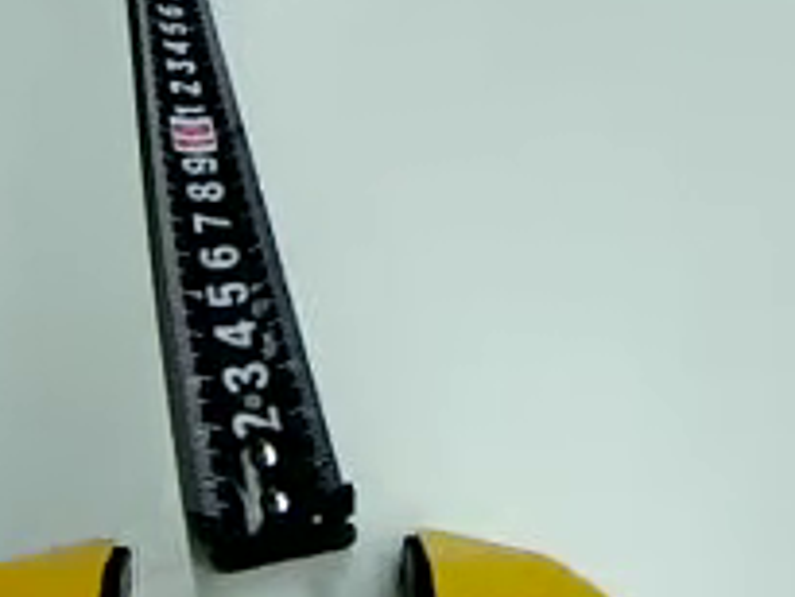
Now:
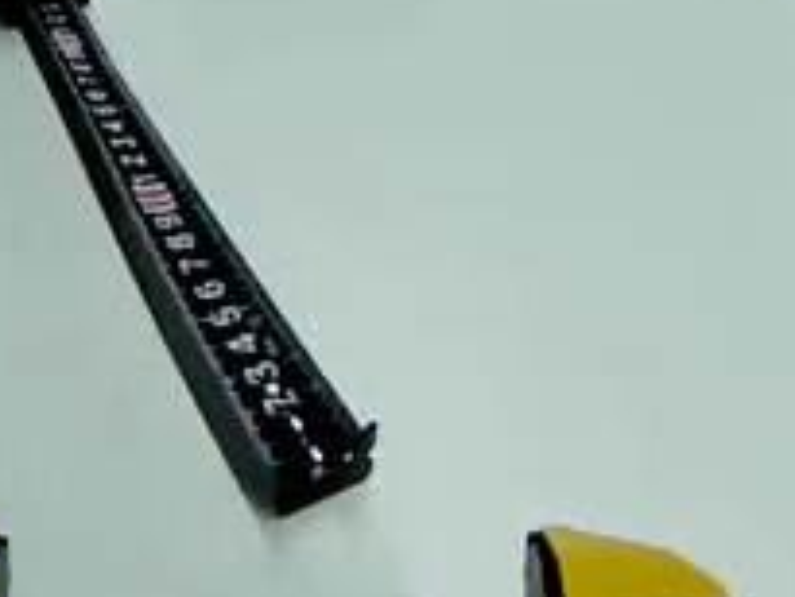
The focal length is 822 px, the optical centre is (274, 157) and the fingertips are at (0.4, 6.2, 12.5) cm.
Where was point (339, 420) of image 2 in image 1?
[319, 463]
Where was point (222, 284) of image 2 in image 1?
[237, 254]
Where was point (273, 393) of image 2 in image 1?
[252, 408]
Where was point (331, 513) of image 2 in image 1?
[288, 576]
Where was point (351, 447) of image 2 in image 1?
[323, 507]
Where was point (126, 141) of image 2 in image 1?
[185, 65]
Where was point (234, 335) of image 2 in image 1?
[230, 320]
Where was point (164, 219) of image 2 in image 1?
[197, 161]
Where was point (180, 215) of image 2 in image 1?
[217, 159]
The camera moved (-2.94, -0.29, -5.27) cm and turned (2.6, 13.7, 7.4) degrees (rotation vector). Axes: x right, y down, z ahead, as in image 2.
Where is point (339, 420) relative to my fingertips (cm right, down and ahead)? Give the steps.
In image 1: (319, 463)
Lens distortion: small
With the camera's turn undone = (319, 463) rotated by (-2.6, -13.7, -7.4) degrees = (163, 514)
Parallax in x = 163 - 339 = -176 px
Pixels from centre = 163 - 274 = -111 px
Depth = (focal length * move right - pixels from centre * move ahead) / parallax = (822 * (-2.94) - (-111) * (-5.27)) / (-176) = (-2416.68 - 584.97) / (-176) = -3001.65 / (-176) = 17.1 cm
Right of the camera ≈ 1.4 cm
Down from the camera ≈ 5.7 cm
From the fingertips = (right, down, depth) - fingertips = (1.4, 5.7, 17.1) - (0.4, 6.2, 12.5) = (1.0, -0.5, 4.6) cm
Between the fingers? no
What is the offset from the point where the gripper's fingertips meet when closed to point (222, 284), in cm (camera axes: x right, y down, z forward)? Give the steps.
In image 1: (237, 254)
Lens distortion: small
With the camera's turn undone = (237, 254) rotated by (-2.6, -13.7, -7.4) degrees = (50, 314)
Parallax in x = 50 - 222 = -172 px
Pixels from centre = 50 - 274 = -224 px
Depth = (focal length * move right - pixels from centre * move ahead) / parallax = (822 * (-2.94) - (-224) * (-5.27)) / (-172) = (-2416.68 - 1180.48) / (-172) = -3597.16 / (-172) = 20.9 cm
Right of the camera = (x - centre x) * depth / focal length = (222 - 274) * 20.9 / 822 = -1.3 cm
Down from the camera = (y - centre y) * depth / focal length = (284 - 157) * 20.9 / 822 = 3.2 cm
From the fingertips = (right, down, depth) - fingertips = (-1.3, 3.2, 20.9) - (0.4, 6.2, 12.5) = (-1.7, -3.0, 8.4) cm
Between the fingers? no
